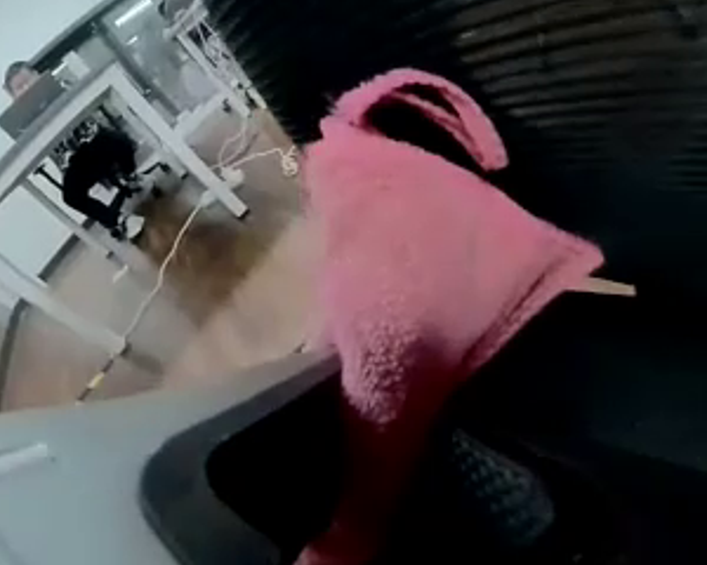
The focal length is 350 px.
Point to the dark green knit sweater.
This image doesn't seem to have a dark green knit sweater in it.
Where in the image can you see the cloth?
(397,264)
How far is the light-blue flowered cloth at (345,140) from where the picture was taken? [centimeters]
I can't answer that: there isn't a light-blue flowered cloth in the photo.
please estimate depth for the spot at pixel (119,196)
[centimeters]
~203.9 centimeters.
